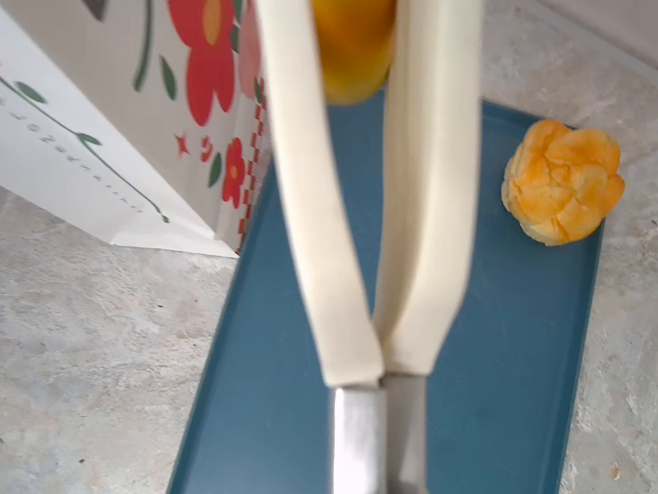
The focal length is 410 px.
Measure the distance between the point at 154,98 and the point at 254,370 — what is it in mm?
189

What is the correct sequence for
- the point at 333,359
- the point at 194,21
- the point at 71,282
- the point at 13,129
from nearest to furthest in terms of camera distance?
the point at 333,359 < the point at 13,129 < the point at 194,21 < the point at 71,282

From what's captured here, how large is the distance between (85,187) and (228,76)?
103mm

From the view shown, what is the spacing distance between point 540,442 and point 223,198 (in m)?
0.283

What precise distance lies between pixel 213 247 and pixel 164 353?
0.086m

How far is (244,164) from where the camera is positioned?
32.7 cm

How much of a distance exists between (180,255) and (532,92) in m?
0.326

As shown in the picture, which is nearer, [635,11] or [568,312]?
[568,312]

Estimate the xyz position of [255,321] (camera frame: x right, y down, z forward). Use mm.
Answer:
(-56, 56, 323)

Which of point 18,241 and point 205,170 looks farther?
point 18,241

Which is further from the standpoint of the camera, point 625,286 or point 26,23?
point 625,286

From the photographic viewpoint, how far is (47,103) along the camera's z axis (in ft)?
0.552

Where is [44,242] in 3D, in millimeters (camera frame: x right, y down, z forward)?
(-225, -1, 353)

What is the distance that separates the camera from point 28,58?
145mm

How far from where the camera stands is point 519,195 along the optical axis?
298 millimetres

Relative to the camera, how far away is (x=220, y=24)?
257 mm

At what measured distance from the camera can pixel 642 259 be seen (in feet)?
1.063

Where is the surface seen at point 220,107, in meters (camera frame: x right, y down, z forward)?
(-0.065, -0.077, 0.271)

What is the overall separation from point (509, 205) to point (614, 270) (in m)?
0.110

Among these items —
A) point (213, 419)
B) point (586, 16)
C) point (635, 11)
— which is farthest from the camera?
point (586, 16)

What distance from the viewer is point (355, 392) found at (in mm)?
72

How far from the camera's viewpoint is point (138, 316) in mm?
334

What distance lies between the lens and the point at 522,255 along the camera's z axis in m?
0.323
